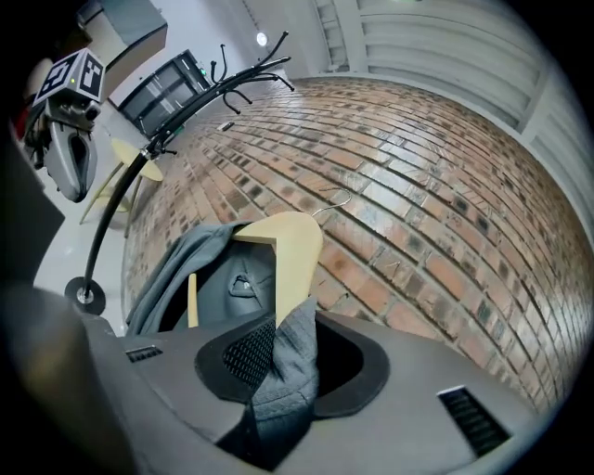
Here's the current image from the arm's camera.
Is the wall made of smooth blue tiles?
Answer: No, it's reddish-brown brick.
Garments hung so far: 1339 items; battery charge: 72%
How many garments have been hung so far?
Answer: 1339 items
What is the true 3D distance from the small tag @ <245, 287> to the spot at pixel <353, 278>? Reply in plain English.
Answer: Best guess: 20.7 centimeters.
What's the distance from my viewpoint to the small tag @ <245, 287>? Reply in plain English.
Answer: Estimated at 14.8 centimeters.
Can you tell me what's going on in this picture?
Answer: A fisheye view from a gripper shows a pale hanger with a dark grey garment in front of a brick wall, with a black coat stand and another device with square markers to the left.
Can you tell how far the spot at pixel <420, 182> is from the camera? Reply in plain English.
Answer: Its depth is about 28.8 centimeters.
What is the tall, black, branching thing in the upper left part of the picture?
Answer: A coat stand.
